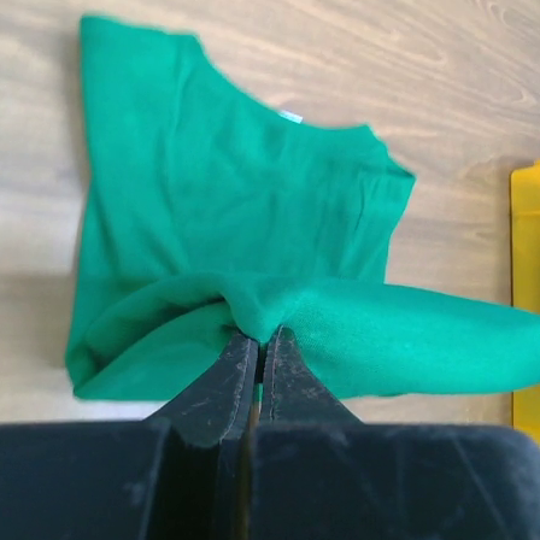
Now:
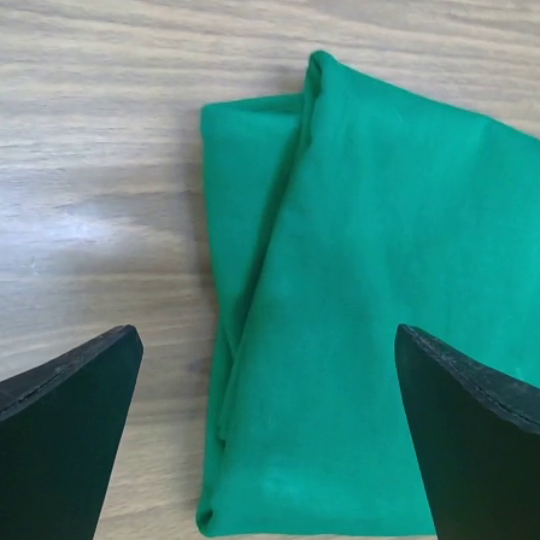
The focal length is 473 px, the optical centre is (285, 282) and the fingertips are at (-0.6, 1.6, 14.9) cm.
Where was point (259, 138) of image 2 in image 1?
[128, 43]
